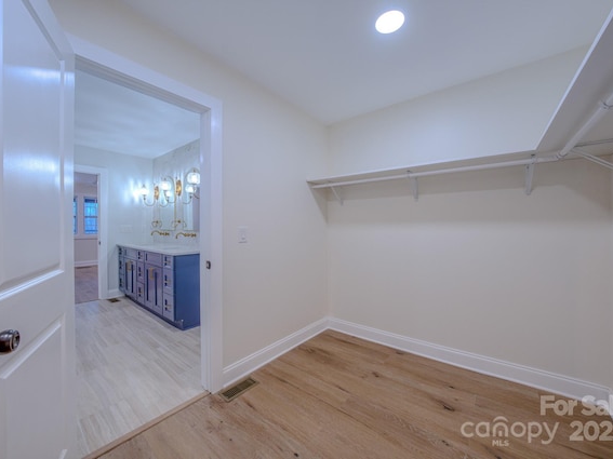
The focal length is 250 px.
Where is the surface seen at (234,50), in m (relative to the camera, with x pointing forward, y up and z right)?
(1.78, 1.27, -0.51)

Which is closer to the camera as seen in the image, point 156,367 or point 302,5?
point 302,5

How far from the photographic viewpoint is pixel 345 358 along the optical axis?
7.48 feet

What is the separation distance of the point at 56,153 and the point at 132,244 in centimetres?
384

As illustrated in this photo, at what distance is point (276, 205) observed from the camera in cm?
234

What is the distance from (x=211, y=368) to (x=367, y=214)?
196cm

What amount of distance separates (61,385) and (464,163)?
2629mm

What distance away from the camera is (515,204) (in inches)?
76.4

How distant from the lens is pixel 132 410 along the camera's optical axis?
1645 millimetres

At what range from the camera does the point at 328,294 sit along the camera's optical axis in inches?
117

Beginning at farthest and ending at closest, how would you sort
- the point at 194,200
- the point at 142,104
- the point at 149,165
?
the point at 149,165 > the point at 194,200 > the point at 142,104

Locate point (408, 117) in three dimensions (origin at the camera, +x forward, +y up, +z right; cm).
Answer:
(240, 108, 97)

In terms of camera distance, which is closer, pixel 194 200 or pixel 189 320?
pixel 189 320

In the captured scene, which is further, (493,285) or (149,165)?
(149,165)

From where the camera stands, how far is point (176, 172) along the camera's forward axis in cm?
420

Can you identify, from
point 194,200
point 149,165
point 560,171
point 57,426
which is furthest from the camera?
point 149,165

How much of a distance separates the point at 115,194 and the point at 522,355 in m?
5.73

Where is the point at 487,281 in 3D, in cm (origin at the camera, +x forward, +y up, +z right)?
(205, -42, 147)

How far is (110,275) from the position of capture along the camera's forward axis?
4.22m

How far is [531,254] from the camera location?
1894mm

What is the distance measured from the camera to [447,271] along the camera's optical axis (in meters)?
2.21

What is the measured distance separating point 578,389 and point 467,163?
1733 millimetres

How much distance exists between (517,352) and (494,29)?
227cm
